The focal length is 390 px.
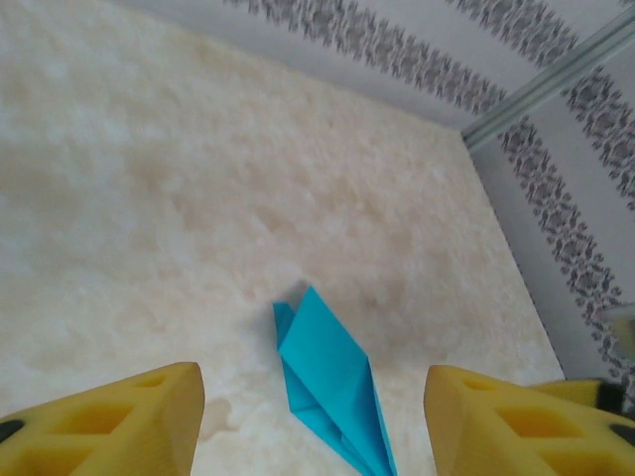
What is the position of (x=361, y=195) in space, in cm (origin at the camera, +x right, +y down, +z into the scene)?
(6.7, -6.0, 51.4)

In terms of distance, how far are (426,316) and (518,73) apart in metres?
0.514

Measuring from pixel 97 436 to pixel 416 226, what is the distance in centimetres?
53.1

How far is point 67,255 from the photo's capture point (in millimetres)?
282

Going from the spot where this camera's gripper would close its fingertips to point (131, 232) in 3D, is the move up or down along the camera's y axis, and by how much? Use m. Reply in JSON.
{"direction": "up", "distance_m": 0.041}

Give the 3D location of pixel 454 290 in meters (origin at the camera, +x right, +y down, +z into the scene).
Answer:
(0.202, 0.068, 0.546)

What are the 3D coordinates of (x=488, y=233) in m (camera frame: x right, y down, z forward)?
(0.310, -0.014, 0.678)

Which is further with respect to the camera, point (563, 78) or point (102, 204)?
point (563, 78)

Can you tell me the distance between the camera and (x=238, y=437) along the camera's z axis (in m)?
0.295

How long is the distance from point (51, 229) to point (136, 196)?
71 millimetres

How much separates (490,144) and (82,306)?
807 mm

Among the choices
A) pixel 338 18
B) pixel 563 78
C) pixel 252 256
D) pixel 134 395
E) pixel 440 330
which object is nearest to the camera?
pixel 134 395

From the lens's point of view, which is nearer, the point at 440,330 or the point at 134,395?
the point at 134,395

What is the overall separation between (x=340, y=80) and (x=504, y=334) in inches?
17.96

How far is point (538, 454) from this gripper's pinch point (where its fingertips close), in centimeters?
4.9

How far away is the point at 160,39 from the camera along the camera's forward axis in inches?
16.78

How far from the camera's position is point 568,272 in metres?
0.685

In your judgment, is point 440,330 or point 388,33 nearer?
point 440,330

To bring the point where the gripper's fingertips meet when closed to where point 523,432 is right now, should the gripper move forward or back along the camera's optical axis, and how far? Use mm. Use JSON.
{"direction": "back", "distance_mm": 21}

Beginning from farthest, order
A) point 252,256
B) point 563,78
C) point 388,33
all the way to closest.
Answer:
1. point 563,78
2. point 388,33
3. point 252,256

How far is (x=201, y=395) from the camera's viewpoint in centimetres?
9.6

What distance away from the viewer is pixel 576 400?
0.296 m

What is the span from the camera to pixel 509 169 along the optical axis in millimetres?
784

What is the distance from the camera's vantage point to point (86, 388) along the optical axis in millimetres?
254

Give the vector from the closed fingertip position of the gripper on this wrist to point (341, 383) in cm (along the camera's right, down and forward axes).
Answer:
(2.6, 9.1, 25.1)

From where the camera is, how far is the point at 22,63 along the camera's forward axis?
0.324 meters

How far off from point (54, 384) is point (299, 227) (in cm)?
25.7
